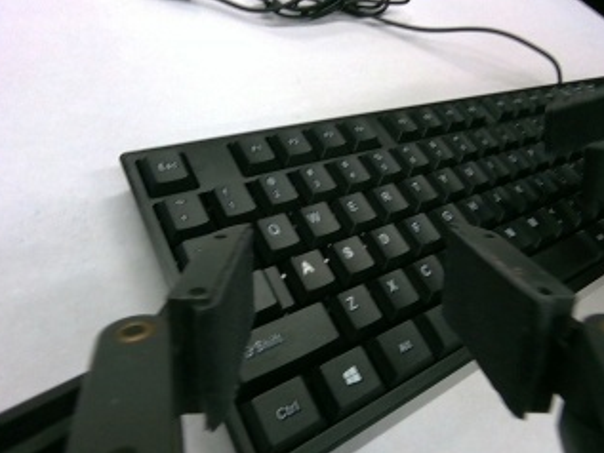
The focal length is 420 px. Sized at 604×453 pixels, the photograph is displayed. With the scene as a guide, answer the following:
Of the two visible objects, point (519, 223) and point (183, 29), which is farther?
point (183, 29)

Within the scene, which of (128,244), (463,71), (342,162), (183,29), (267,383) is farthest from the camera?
(463,71)

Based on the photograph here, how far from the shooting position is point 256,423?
119 millimetres

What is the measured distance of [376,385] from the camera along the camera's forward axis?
13.3 cm

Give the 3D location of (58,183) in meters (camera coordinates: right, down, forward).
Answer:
(-0.098, -0.017, 0.168)

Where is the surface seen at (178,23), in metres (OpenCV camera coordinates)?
(-0.076, -0.124, 0.255)

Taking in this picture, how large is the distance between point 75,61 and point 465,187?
207 mm

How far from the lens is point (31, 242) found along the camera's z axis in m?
0.15

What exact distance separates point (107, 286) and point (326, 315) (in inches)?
3.09

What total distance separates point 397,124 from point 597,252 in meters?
0.12

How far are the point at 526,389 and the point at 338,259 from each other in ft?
0.30

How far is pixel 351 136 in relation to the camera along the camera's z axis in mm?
199

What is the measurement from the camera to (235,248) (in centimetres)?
9.1

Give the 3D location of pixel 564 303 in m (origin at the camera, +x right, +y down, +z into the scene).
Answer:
(0.043, 0.013, 0.066)

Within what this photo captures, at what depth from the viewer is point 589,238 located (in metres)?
0.20

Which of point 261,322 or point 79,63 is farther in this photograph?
point 79,63

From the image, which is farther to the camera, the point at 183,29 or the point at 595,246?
the point at 183,29

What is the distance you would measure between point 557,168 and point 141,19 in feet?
0.85

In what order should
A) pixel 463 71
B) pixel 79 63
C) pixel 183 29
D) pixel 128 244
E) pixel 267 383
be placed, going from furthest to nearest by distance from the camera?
pixel 463 71 → pixel 183 29 → pixel 79 63 → pixel 128 244 → pixel 267 383

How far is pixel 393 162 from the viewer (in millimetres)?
195

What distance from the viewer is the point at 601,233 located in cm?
21.0

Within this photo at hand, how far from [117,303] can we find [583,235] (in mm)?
219

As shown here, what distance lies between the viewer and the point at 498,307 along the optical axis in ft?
0.25
